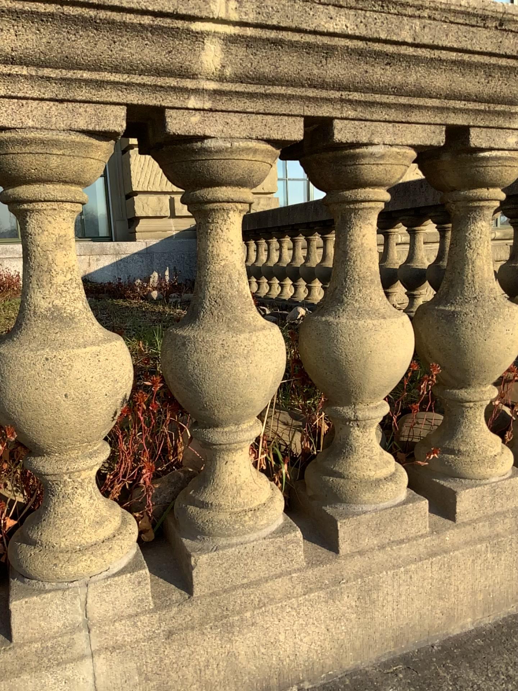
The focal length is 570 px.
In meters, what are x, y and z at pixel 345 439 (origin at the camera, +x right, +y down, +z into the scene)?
(0.16, 0.18, 1.03)

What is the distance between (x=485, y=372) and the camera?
107 centimetres

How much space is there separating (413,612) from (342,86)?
2.91ft

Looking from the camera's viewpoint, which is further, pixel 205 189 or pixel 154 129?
pixel 205 189

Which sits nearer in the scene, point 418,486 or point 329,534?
point 329,534

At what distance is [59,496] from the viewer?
835mm

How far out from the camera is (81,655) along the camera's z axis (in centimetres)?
80

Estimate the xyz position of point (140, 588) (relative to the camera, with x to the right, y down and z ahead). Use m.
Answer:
(-0.17, 0.37, 0.84)

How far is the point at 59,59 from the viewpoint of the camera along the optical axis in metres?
0.68

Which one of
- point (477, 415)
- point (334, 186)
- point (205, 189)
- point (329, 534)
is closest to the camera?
point (205, 189)

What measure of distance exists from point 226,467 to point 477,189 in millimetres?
662

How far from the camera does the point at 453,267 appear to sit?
3.56ft

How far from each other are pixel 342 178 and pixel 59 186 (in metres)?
0.44

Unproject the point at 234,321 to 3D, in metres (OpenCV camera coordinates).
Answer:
(-0.04, -0.03, 0.87)

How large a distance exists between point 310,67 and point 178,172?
0.76ft

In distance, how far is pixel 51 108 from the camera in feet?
2.30

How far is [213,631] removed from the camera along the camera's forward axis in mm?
866

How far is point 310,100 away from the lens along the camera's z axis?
813 mm

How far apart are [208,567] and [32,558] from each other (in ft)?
0.84

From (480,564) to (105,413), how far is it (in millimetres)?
751

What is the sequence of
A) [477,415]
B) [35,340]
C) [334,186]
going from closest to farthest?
[35,340] → [334,186] → [477,415]

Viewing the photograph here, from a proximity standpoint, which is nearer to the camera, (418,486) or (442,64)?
(442,64)

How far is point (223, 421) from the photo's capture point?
897 mm
